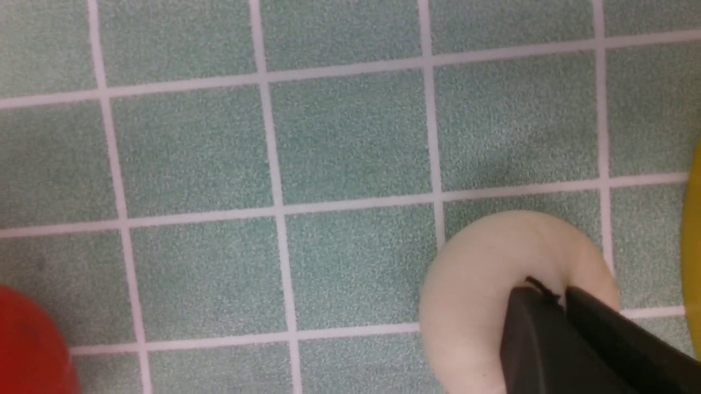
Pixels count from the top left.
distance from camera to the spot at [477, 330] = 0.119 metres
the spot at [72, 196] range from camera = 0.154 metres
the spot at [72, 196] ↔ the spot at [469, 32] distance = 0.130 metres
